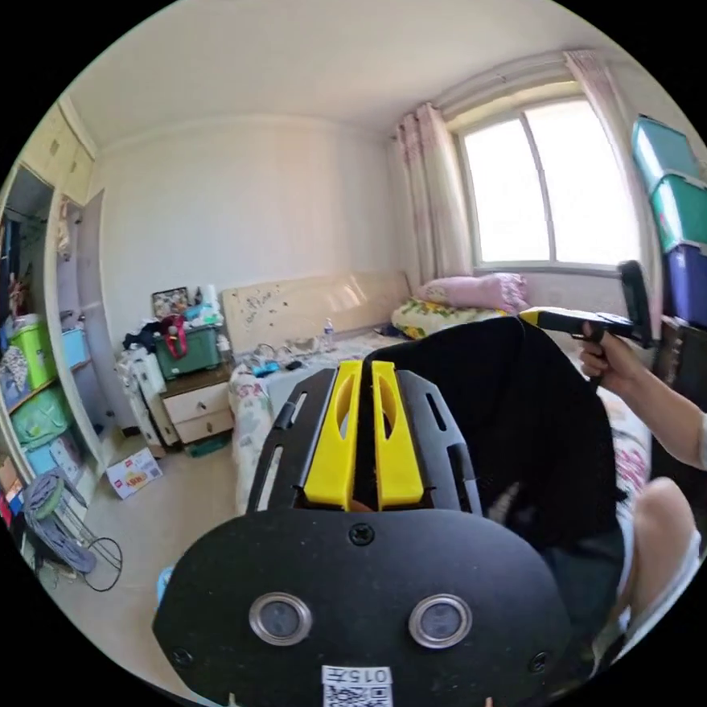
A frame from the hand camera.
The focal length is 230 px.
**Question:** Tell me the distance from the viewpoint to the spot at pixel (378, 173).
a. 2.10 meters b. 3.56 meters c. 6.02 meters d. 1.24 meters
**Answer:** a.

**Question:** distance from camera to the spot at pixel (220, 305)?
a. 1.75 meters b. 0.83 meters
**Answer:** a.

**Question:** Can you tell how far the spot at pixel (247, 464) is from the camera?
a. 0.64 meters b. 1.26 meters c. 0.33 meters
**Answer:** a.

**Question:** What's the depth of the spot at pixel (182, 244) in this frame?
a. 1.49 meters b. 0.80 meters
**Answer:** a.

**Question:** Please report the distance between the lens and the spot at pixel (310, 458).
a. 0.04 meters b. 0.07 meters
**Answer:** b.

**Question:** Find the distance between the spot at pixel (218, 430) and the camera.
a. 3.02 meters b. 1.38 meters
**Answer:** b.

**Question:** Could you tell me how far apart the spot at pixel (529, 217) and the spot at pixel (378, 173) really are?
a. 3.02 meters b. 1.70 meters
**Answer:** b.

